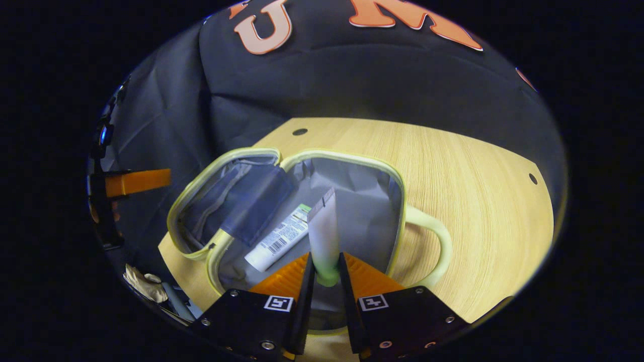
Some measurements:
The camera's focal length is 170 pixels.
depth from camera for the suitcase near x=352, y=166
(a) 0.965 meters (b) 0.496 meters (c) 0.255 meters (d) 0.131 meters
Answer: (c) 0.255 meters
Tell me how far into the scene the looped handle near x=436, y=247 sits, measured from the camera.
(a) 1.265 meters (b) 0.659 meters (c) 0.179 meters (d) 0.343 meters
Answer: (c) 0.179 meters
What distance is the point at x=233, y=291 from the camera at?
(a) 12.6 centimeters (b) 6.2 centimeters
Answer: (b) 6.2 centimeters
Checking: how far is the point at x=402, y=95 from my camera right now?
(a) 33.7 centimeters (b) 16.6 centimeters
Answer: (a) 33.7 centimeters
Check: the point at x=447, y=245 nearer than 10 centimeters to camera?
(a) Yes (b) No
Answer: (b) No
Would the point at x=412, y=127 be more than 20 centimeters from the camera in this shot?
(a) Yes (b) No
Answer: (a) Yes
